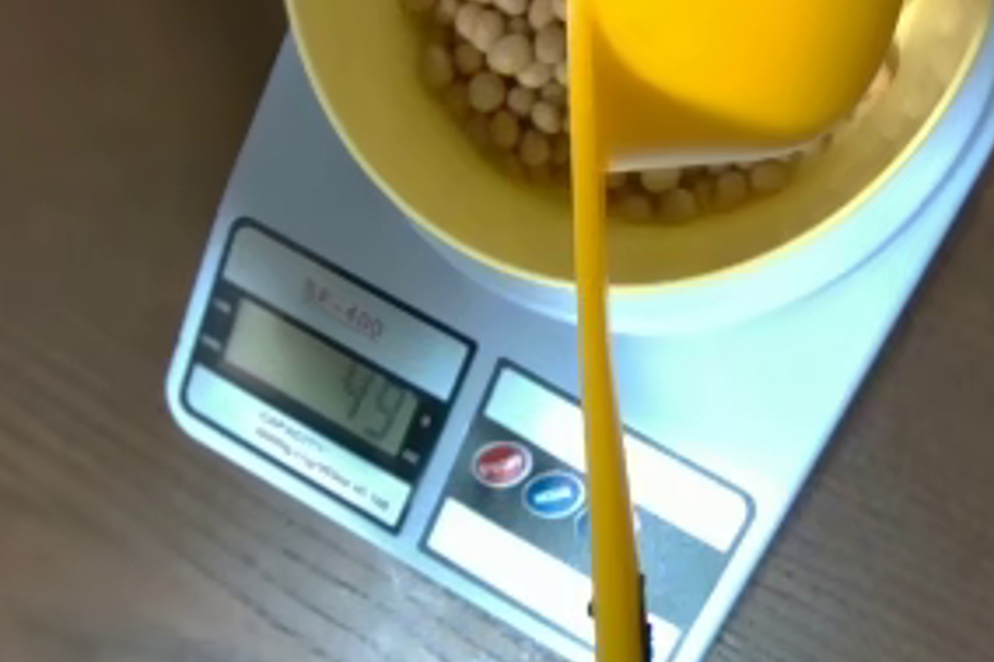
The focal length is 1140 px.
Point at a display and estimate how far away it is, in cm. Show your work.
Position in the image: (274, 352)
Edges: (236, 329), (406, 426)
Size in the image = √((406 - 236)² + (426 - 329)²) = 196 px
Real size ≈ 5.0 cm
Depth = focal length · real size / size in the image = 1140 · 5.0 / 196 = 29.1 cm
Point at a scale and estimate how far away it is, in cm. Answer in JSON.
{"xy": [376, 380], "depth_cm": 27.3}
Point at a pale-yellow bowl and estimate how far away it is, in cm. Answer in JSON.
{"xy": [397, 131], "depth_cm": 20.4}
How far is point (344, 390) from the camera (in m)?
0.277
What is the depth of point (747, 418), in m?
0.250
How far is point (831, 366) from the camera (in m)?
0.244
